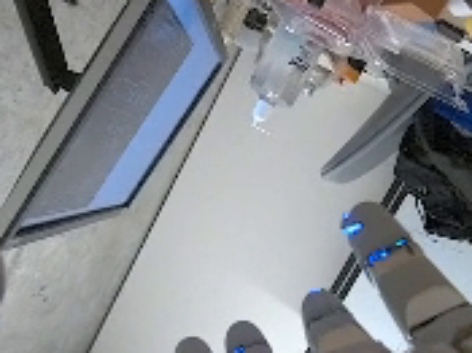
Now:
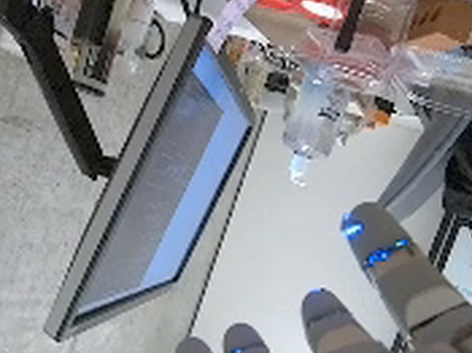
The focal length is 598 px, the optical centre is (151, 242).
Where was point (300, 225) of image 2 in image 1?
[258, 171]
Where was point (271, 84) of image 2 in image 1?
[249, 21]
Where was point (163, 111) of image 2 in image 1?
[131, 35]
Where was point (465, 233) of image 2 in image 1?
[409, 201]
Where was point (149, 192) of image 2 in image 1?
[109, 115]
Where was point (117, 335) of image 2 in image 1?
[63, 250]
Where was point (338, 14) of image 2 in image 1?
out of view
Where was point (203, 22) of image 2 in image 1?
out of view
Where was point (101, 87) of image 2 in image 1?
out of view
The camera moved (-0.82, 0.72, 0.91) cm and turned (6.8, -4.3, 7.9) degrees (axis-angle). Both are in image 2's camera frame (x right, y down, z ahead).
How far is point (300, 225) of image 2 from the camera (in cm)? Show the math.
Same point in image 1: (258, 171)
Lens distortion: small, but non-square pixels can throw off triangulation
Estimated depth ~ 228.1 cm
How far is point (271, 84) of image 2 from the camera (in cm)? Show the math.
Same point in image 1: (249, 21)
Lens distortion: small, but non-square pixels can throw off triangulation
Estimated depth ~ 210.5 cm
